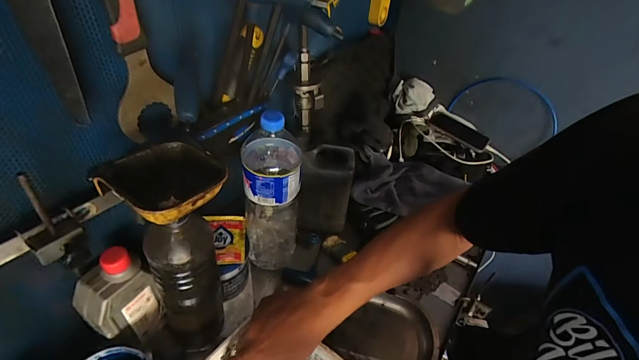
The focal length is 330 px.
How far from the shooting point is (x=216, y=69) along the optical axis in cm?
42.6

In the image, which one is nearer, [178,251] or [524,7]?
[178,251]

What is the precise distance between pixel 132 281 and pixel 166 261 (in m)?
0.099

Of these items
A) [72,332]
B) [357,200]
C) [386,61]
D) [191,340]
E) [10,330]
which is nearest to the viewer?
[10,330]

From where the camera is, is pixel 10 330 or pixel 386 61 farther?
pixel 386 61

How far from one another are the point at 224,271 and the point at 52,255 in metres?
0.221

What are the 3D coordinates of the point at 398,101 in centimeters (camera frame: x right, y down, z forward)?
(20.0, -19.7, 84.0)

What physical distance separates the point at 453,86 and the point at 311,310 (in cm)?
71.8

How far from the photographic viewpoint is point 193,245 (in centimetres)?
37.4

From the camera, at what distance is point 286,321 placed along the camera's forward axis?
0.400 m

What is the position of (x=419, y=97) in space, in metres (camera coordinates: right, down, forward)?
(0.246, -0.203, 0.820)

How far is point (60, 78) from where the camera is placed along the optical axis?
300 millimetres

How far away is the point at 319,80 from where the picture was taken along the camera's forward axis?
63.6 centimetres

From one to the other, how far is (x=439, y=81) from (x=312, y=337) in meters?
0.724

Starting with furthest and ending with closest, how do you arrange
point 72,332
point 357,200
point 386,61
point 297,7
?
point 386,61, point 357,200, point 72,332, point 297,7

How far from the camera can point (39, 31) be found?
0.276m

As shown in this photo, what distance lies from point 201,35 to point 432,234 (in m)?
0.372

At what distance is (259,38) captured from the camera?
42.1cm

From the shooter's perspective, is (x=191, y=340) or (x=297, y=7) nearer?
(x=297, y=7)

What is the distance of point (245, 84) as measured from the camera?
0.453 metres

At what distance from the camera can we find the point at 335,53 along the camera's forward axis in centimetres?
65.3

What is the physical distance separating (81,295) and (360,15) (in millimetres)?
696

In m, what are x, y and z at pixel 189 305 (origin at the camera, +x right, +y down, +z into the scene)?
(-0.162, 0.157, 0.417)
